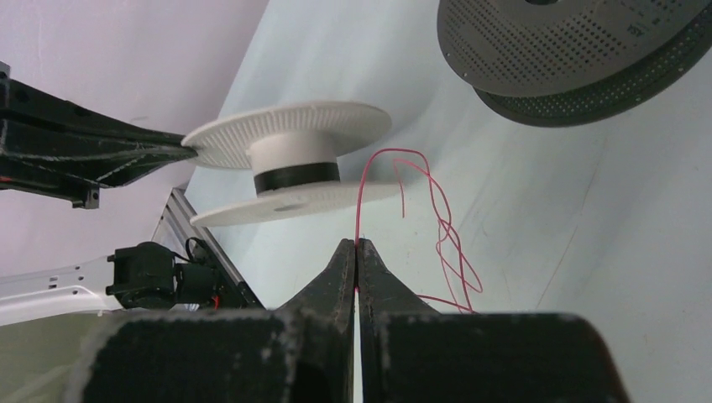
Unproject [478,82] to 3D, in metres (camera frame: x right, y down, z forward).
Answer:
(0.096, -0.096, 0.289)

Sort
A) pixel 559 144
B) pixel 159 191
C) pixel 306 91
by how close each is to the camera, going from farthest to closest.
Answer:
pixel 159 191
pixel 306 91
pixel 559 144

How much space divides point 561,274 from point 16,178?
39.9 centimetres

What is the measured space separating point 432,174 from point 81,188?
0.31 metres

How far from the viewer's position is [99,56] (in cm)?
62.6

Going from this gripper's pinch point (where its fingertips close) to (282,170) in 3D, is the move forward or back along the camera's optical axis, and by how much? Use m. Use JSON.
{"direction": "forward", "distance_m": 0.157}

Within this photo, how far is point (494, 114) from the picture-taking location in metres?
0.34

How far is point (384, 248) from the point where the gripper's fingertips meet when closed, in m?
0.25

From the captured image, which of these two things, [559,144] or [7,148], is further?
[559,144]

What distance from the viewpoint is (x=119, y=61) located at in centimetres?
64.6

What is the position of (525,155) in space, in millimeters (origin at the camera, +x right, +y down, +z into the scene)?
(147, -42, 317)

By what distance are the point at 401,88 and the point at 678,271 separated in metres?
0.31

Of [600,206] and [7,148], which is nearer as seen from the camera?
[7,148]

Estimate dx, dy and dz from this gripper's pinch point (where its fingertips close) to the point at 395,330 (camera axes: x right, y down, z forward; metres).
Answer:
(0.004, -0.004, -0.113)

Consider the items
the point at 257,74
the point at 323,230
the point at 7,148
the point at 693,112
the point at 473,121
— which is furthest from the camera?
the point at 257,74

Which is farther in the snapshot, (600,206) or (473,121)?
(473,121)

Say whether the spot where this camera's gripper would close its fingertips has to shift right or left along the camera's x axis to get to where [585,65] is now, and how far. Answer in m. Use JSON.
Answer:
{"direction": "right", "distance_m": 0.151}

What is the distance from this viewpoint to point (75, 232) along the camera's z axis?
72.2 cm

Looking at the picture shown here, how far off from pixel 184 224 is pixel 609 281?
711mm

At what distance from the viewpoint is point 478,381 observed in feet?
0.10

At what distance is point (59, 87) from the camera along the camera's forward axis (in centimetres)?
61.0

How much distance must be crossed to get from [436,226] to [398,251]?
0.165 feet

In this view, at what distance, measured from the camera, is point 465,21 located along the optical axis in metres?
0.31

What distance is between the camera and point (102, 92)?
2.134 feet

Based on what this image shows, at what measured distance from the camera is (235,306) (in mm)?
541

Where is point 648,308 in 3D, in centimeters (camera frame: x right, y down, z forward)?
(19.6, 7.1, 24.2)

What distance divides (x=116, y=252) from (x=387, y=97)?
422 mm
